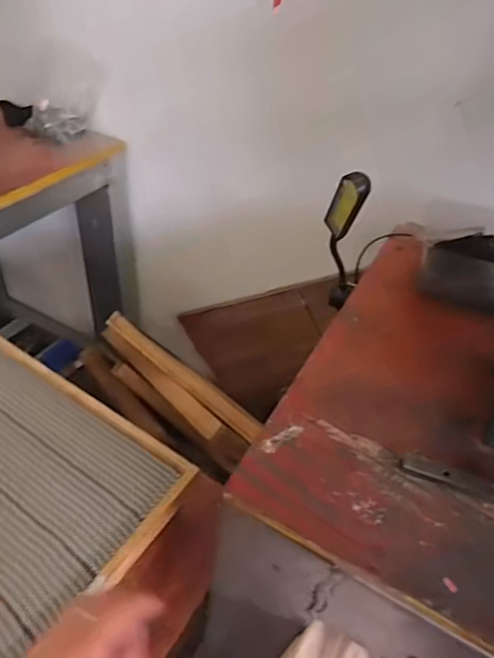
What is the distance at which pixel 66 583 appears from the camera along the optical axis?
457 mm

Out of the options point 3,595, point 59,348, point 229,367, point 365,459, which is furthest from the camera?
point 59,348

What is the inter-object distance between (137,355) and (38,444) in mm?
246

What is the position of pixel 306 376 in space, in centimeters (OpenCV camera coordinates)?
(5.7, 4.6, 47.7)

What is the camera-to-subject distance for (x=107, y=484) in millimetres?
539

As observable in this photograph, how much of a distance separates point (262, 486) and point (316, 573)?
0.253 ft

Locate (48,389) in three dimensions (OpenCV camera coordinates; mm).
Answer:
(-259, 79, 626)

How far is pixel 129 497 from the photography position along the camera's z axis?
52.7cm

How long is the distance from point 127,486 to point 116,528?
0.048 metres

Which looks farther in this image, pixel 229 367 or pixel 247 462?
pixel 229 367

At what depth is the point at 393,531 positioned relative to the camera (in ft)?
1.182

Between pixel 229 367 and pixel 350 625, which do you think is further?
pixel 229 367

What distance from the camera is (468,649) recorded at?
329 millimetres

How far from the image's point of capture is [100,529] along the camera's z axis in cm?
50.0

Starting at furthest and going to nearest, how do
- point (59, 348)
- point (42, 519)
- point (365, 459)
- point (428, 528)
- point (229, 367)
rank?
point (59, 348)
point (229, 367)
point (42, 519)
point (365, 459)
point (428, 528)

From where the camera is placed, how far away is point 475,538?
362 millimetres

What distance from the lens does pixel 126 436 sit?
1.908ft

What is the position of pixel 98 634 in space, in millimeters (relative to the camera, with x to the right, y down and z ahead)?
(-88, 182, 289)

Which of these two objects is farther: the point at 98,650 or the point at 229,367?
the point at 229,367

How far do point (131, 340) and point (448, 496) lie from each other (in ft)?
1.766

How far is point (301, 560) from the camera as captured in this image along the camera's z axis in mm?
375

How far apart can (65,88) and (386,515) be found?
891 millimetres

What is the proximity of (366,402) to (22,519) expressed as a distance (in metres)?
0.372
